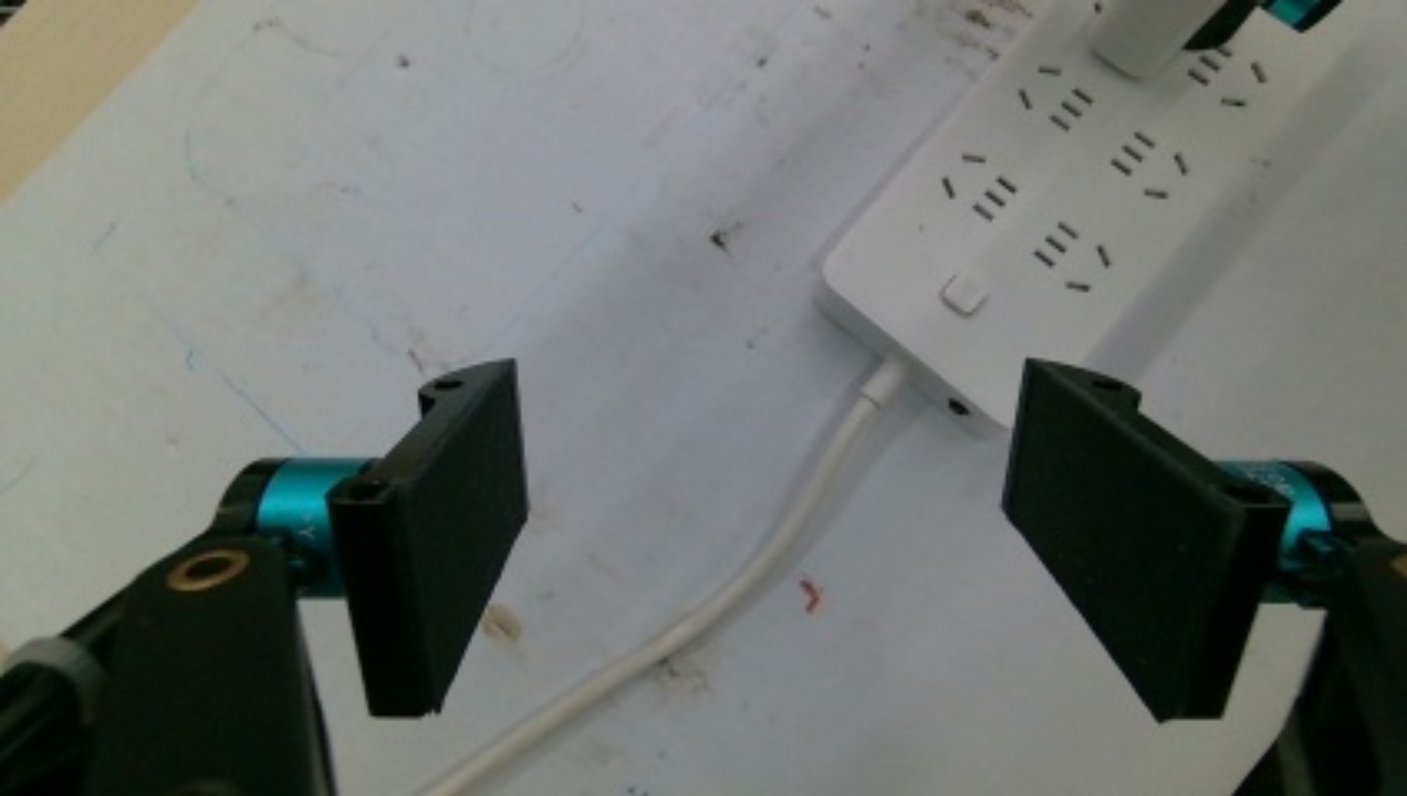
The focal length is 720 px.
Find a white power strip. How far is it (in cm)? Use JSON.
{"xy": [1033, 217], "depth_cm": 24.1}
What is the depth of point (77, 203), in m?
0.301
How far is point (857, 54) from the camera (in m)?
0.284
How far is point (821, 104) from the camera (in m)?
0.282
